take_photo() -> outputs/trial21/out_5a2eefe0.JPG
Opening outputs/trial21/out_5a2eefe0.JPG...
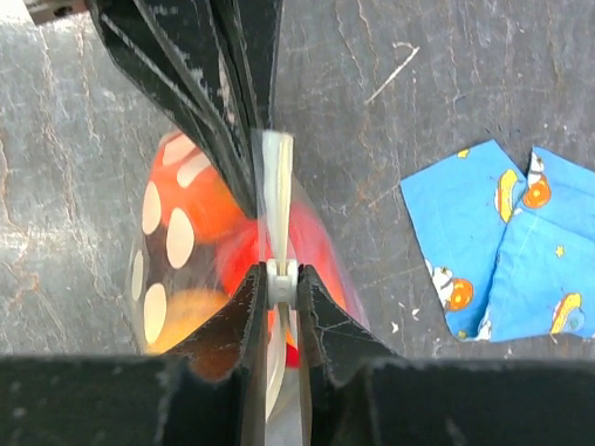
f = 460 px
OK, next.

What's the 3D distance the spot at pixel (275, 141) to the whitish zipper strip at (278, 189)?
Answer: around 0.015 m
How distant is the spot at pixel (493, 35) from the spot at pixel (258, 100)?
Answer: around 0.365 m
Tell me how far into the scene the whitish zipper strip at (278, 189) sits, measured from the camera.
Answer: around 0.140 m
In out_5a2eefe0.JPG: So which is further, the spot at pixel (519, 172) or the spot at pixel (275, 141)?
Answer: the spot at pixel (519, 172)
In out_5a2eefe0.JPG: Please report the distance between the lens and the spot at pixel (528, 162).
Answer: around 0.446 m
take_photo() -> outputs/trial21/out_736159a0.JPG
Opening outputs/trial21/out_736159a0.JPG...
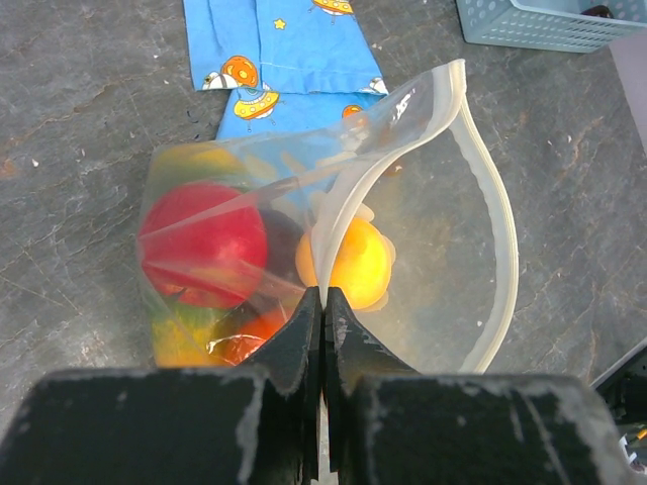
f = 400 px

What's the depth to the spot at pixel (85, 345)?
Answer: around 0.294 m
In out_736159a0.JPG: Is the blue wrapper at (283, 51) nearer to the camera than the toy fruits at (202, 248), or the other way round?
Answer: the toy fruits
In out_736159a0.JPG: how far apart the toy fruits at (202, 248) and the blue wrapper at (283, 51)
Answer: around 0.253 m
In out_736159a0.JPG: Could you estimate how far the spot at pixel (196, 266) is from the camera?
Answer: around 0.222 m
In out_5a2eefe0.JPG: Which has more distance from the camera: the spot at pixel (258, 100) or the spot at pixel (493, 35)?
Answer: the spot at pixel (493, 35)
